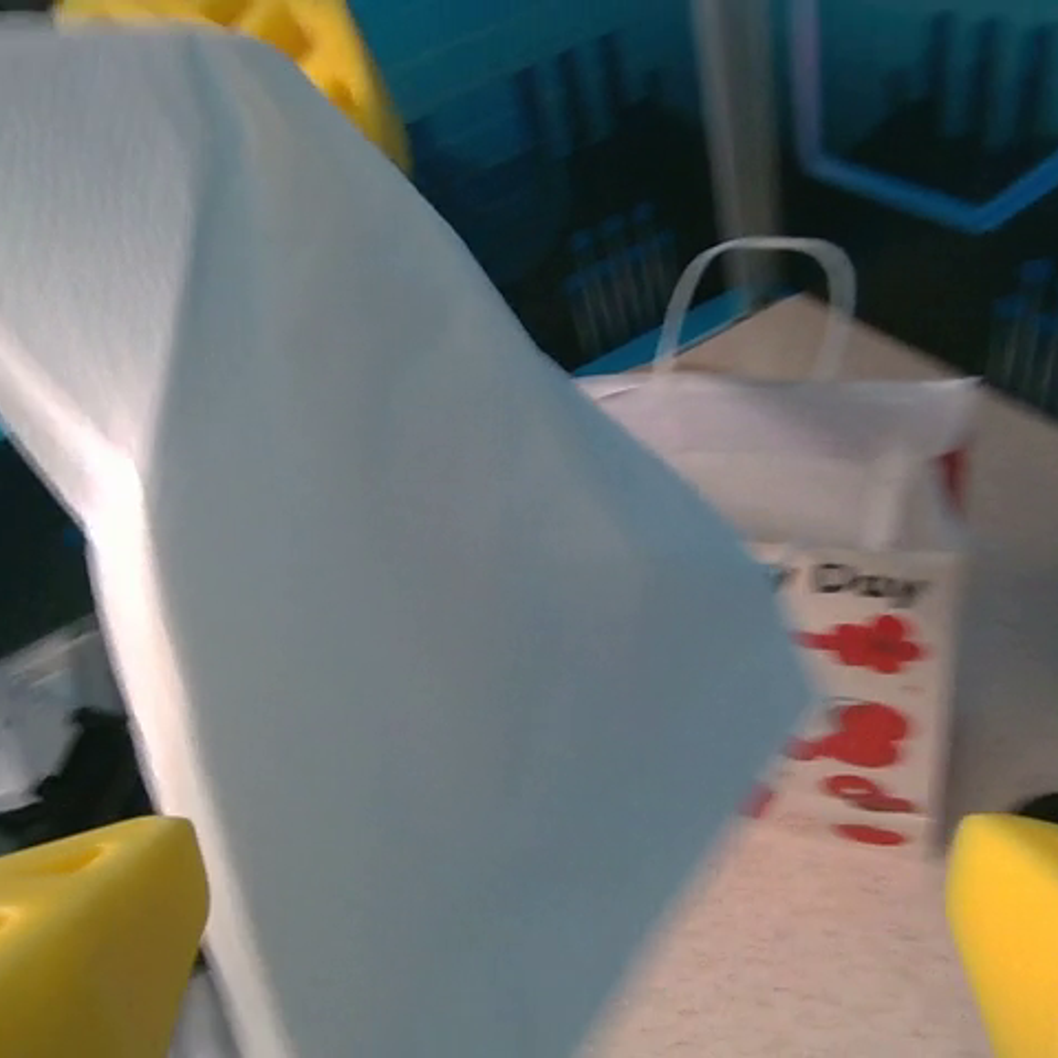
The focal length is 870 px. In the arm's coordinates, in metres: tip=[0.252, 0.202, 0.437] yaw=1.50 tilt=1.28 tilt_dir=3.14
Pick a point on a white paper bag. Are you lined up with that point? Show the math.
White paper bag: pixel (184, 247)
Spot straight below the gripper: below the picture
Gap right in the picture ≈ -0.036 m
Gap up in the picture ≈ 0.058 m
Picture right, in the arm's axes = (cos(yaw), sin(yaw)) = (cos(1.50), sin(1.50)) = (0.071, 0.997)
Picture up, in the arm's axes = (-sin(yaw), cos(yaw)) = (-0.997, 0.071)
Move = gap right · picture right + gap up · picture up = -0.036 · (0.071, 0.997) + 0.058 · (-0.997, 0.071) = (-0.060, -0.032) m
Target = tip + move = (0.252, 0.202) + (-0.060, -0.032) = (0.192, 0.170) m
Distance to move = √((-0.060)² + (-0.032)²) = 0.068 m
Lined up (within 0.02 m)? 0.068 ≥ 0.02, so no
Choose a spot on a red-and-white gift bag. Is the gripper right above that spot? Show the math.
Red-and-white gift bag: pixel (834, 474)
Spot straight below the gripper: below the picture
Gap right in the picture ≈ 0.087 m
Gap up in the picture ≈ 0.280 m
Picture right, in the arm's axes = (cos(yaw), sin(yaw)) = (cos(1.50), sin(1.50)) = (0.071, 0.997)
Picture up, in the arm's axes = (-sin(yaw), cos(yaw)) = (-0.997, 0.071)
Move = gap right · picture right + gap up · picture up = 0.087 · (0.071, 0.997) + 0.280 · (-0.997, 0.071) = (-0.273, 0.107) m
Target = tip + move = (0.252, 0.202) + (-0.273, 0.107) = (-0.021, 0.309) m
Distance to move = √((-0.273)² + 0.107²) = 0.293 m
Lined up (within 0.02 m)? 0.293 ≥ 0.02, so no
